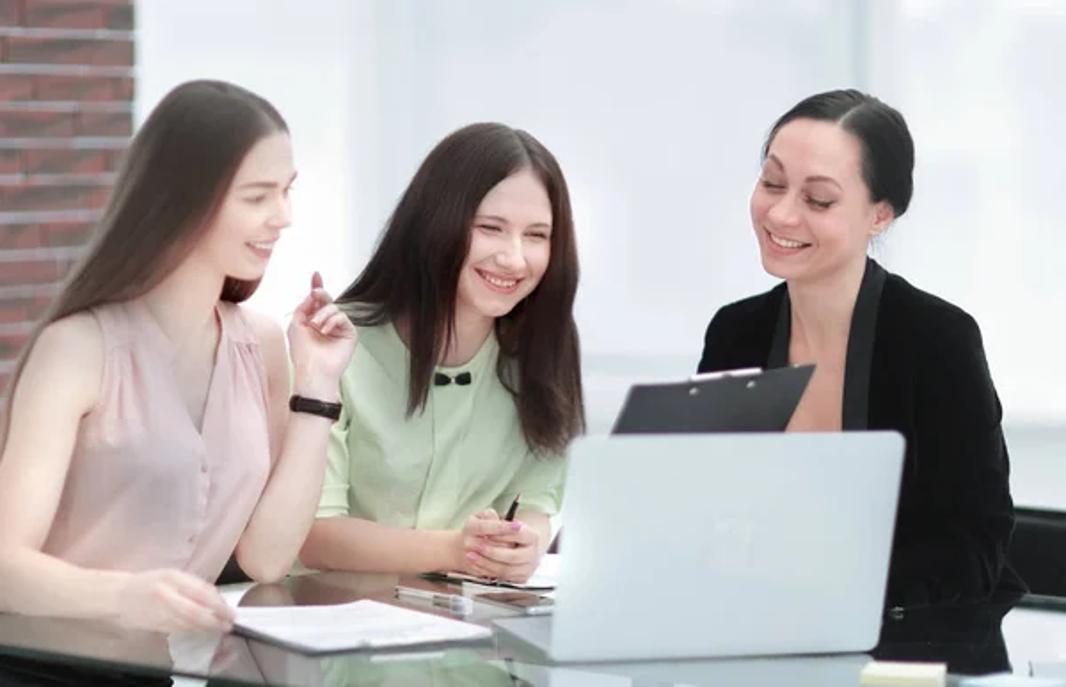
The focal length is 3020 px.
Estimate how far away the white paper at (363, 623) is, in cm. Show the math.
Edges: (242, 635), (470, 622)
Physical size across the view ≈ 27.3 cm
Size in pixels = √((470 − 242)² + (635 − 622)²) = 228 px
Distance from the camera = focal length × physical size / size in pixels = 3020 × 27.3 / 228 = 361.6 cm
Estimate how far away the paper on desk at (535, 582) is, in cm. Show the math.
Edges: (427, 575), (558, 574)
Physical size across the view ≈ 19.0 cm
Size in pixels = √((558 − 427)² + (575 − 574)²) = 131 px
Distance from the camera = focal length × physical size / size in pixels = 3020 × 19.0 / 131 = 438.0 cm
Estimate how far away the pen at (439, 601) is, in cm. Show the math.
Edges: (396, 587), (472, 608)
Physical size across the view ≈ 10.5 cm
Size in pixels = √((472 − 396)² + (608 − 587)²) = 79 px
Distance from the camera = focal length × physical size / size in pixels = 3020 × 10.5 / 79 = 401.4 cm
